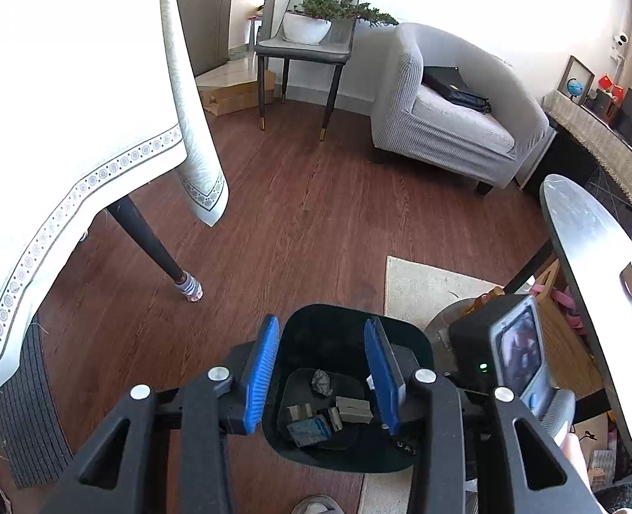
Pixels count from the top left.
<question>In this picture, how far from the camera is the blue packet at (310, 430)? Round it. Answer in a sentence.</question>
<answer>That's 45 centimetres.</answer>
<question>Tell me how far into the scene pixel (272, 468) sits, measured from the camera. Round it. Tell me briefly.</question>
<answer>44 centimetres or so.</answer>
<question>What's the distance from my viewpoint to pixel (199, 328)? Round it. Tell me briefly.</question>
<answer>Roughly 61 centimetres.</answer>
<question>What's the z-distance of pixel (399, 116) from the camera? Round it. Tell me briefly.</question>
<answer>Roughly 89 centimetres from the viewpoint.</answer>
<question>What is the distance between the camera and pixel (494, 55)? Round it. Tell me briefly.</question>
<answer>97 centimetres from the camera.</answer>
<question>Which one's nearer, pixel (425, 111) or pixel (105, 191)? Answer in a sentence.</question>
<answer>The nearer one is pixel (105, 191).</answer>
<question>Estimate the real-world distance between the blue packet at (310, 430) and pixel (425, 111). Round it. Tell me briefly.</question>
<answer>Around 104 centimetres, point to point.</answer>
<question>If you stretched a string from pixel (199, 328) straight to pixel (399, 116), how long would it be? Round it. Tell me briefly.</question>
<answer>Looks like 96 centimetres.</answer>
